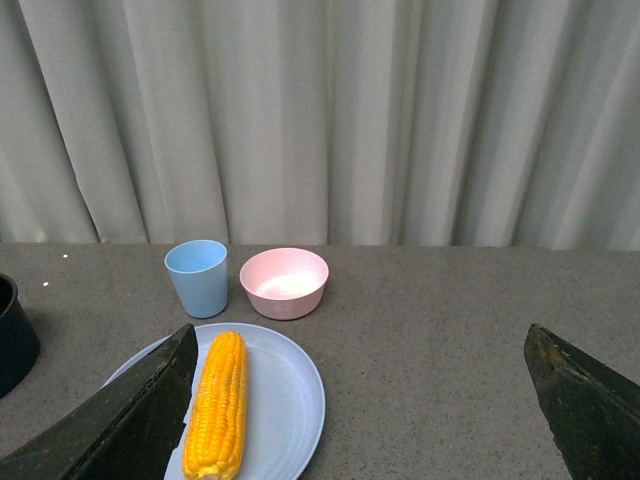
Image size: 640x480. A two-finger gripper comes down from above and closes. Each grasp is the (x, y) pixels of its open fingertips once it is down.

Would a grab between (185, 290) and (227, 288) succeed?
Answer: No

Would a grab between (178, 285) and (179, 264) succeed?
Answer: No

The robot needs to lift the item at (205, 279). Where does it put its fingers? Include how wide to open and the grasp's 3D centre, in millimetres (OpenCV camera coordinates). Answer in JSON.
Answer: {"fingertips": [[163, 290], [235, 281]], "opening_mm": 89, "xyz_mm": [-152, 52, 503]}

